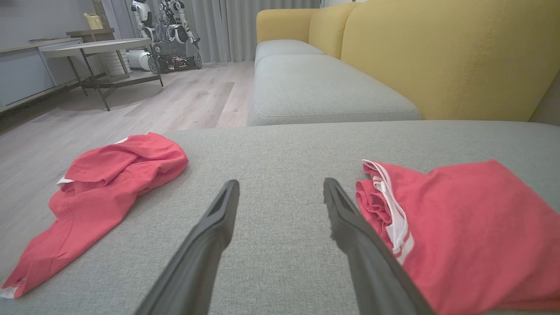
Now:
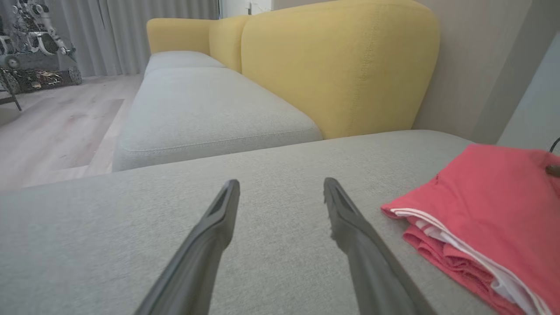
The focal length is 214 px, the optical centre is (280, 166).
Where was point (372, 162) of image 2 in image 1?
[474, 138]
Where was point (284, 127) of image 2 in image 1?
[385, 107]
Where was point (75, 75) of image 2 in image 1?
[198, 61]
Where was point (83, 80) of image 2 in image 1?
[202, 65]
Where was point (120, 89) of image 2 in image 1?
[231, 73]
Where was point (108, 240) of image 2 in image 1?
[280, 154]
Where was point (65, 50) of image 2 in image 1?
[193, 40]
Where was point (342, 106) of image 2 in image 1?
[448, 92]
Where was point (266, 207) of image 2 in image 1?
[379, 152]
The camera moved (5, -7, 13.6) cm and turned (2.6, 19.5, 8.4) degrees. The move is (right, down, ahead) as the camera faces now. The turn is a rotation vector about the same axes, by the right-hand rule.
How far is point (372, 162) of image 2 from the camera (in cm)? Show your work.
In image 1: (474, 138)
Lens distortion: too large to triangulate
Depth ≈ 37.0 cm
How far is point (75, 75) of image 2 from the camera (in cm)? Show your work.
In image 1: (198, 61)
Lens distortion: too large to triangulate
Depth ≈ 235.7 cm
